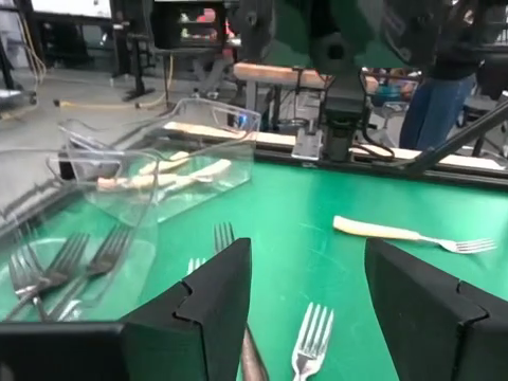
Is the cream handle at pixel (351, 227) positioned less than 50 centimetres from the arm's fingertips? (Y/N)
Y.
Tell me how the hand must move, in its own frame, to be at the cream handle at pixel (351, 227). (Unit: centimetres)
Right: 8.5 centimetres / down: 13.5 centimetres / forward: 30.3 centimetres.
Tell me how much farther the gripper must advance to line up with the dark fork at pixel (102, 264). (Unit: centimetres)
Roughly 20.1 centimetres.
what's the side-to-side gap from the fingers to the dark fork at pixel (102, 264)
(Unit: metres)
Left: 0.186 metres.
